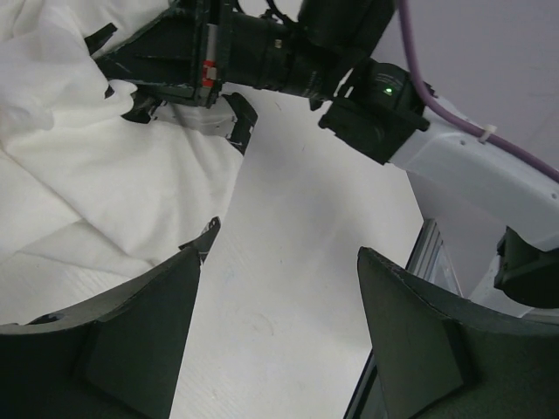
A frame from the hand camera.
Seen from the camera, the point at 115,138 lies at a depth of 286 millimetres.
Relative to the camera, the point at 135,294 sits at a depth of 92 millimetres.
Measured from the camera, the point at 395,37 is 628 millimetres away.
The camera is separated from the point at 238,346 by 362 millimetres.
